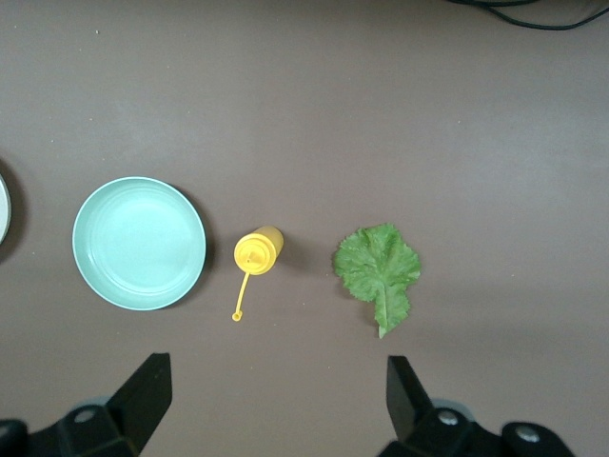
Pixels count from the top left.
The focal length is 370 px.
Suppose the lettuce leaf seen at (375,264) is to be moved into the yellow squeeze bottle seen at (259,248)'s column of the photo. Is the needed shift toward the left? yes
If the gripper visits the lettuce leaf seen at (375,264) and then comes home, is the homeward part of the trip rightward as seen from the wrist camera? no
